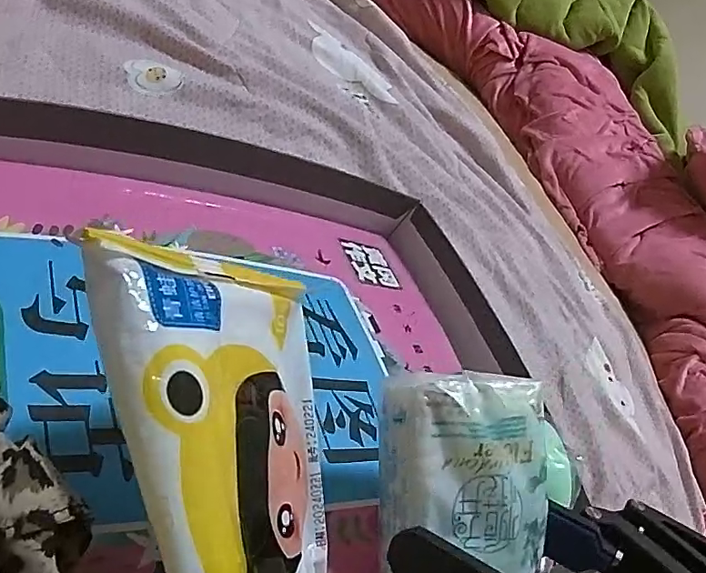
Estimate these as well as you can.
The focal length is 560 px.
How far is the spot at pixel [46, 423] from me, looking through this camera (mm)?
133 millimetres
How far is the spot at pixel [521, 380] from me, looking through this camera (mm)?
177 millimetres
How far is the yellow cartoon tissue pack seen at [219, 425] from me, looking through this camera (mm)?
104 millimetres
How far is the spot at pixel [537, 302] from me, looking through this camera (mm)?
425 millimetres
